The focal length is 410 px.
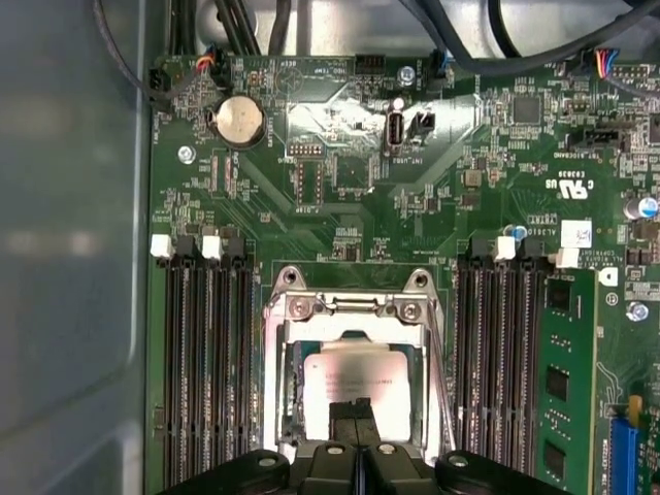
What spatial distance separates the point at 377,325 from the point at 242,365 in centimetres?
6.0

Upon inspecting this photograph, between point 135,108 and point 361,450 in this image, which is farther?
point 135,108

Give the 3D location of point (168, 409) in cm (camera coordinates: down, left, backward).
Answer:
(6.8, 6.9, -17.6)

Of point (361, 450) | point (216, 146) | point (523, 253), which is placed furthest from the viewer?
point (216, 146)

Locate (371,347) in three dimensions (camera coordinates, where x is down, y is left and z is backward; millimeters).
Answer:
(39, -18, -168)

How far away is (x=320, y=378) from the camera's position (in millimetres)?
168

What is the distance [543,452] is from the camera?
163 mm

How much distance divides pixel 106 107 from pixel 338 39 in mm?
106

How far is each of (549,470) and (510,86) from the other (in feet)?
0.521

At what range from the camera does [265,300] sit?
17.6 centimetres

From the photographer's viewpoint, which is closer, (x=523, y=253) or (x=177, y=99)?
(x=523, y=253)

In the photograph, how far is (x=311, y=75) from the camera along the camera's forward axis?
0.177 metres

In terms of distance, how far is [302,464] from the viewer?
0.107 meters

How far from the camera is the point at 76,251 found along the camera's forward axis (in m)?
0.134

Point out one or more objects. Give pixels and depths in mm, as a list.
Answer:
- green board (340,186): 176 mm
- cpu (356,374): 167 mm

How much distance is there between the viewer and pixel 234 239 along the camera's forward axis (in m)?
0.159

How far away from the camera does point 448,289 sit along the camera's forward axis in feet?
0.572

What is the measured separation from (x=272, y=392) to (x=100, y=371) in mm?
67
